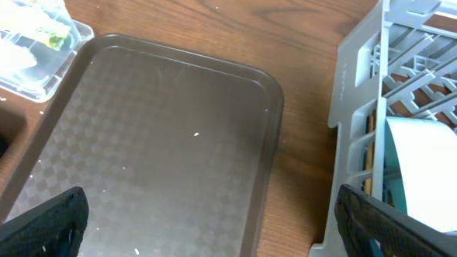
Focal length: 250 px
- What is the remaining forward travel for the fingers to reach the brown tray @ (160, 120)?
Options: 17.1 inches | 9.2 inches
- 9.2 inches
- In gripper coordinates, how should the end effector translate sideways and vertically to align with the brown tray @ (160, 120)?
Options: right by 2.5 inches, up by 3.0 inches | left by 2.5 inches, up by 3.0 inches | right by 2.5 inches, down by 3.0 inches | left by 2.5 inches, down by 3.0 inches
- left by 2.5 inches, down by 3.0 inches
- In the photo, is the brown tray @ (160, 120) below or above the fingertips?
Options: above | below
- above
